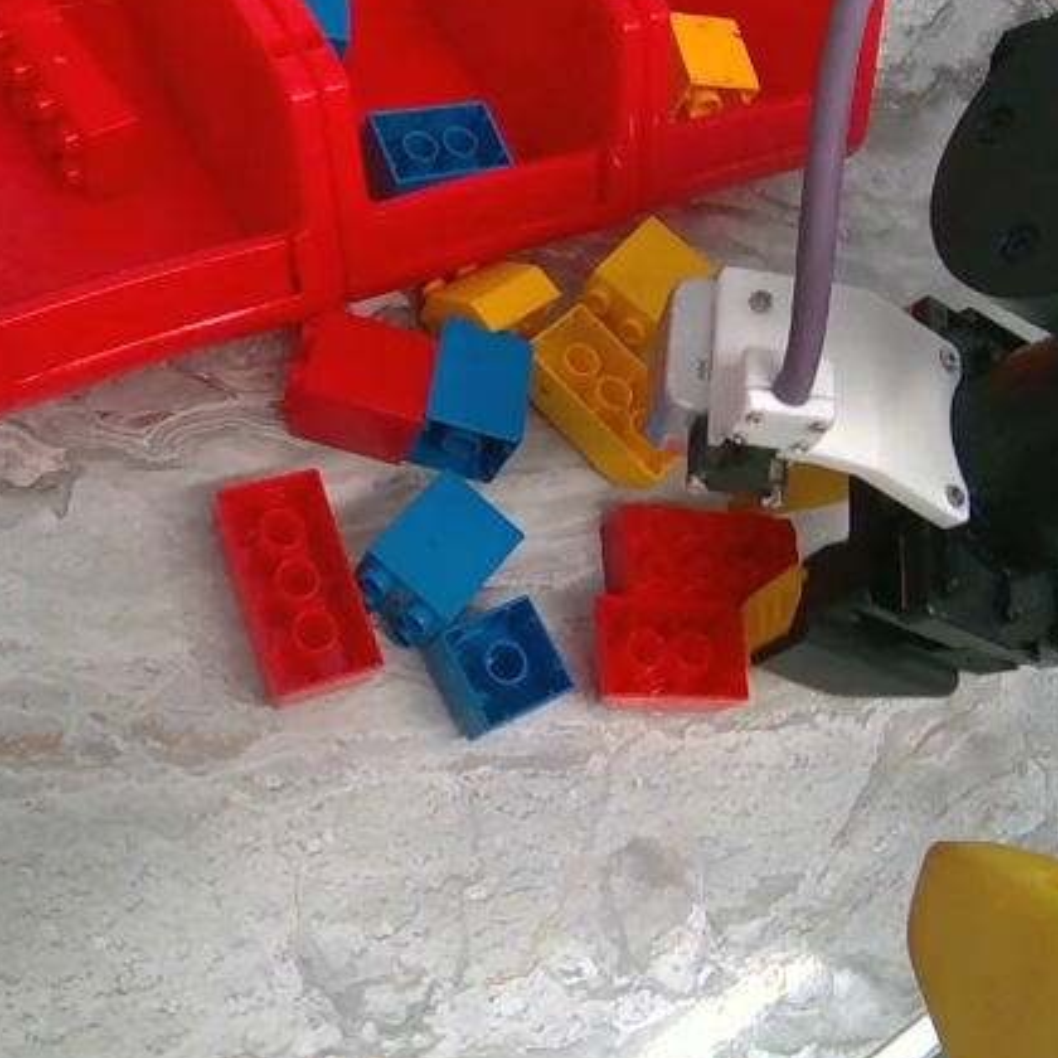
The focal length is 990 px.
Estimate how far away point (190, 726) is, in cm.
28.5
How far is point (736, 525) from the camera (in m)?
0.328
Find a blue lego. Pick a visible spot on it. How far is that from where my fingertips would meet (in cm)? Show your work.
Where the fingertips would meet: pixel (411, 904), depth ≈ 9.3 cm
Blue lego: pixel (449, 542), depth ≈ 29.1 cm
Ahead = object depth - fingertip depth = 29.1 - 9.3 = 19.8 cm
Right of the fingertips ≈ 1.4 cm
Down from the fingertips ≈ -3.2 cm
Total distance = √(ahead² + right² + down²) = √(19.8² + 1.4² + (-3.2)²) = 20.1 cm
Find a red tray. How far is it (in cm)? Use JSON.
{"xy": [578, 102], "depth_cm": 35.3}
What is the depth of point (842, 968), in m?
0.303
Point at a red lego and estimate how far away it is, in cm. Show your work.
Pixel: (316, 646)
Opposite edges: (261, 482), (329, 688)
Size in pixels = √((329 - 261)² + (688 - 482)²) = 217 px
True size ≈ 6.5 cm
Depth = focal length · true size / size in pixels = 990 · 6.5 / 217 = 29.7 cm
